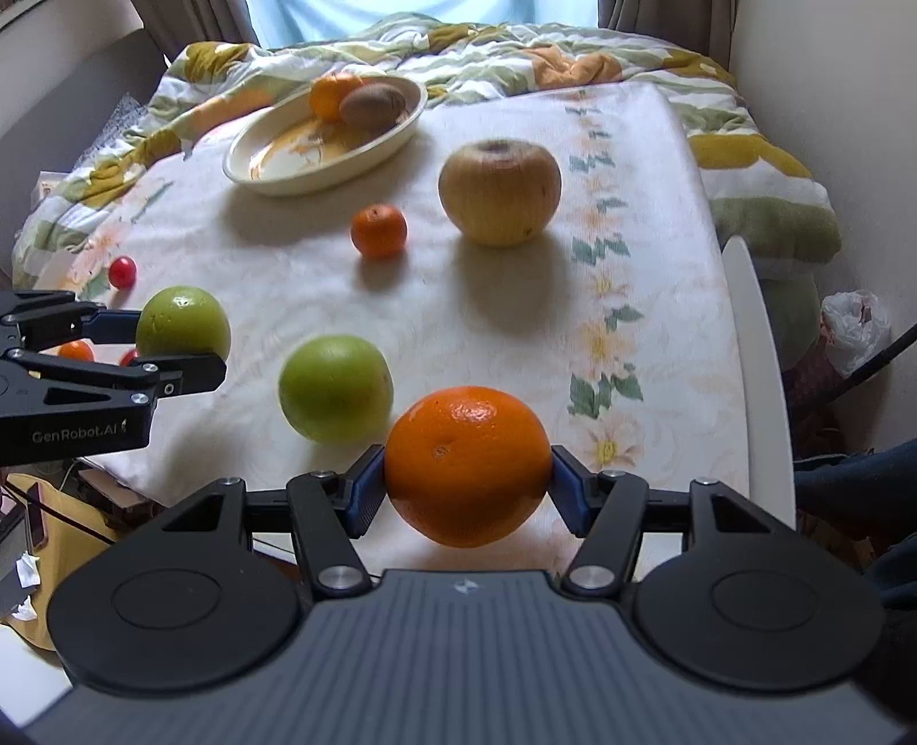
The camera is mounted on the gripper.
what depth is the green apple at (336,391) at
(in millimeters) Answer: 168 millimeters
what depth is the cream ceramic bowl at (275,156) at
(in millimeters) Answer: 351 millimeters
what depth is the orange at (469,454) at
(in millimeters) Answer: 112 millimeters
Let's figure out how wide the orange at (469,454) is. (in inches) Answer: 1.9 inches
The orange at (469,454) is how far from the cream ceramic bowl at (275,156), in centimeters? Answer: 37.0 centimeters
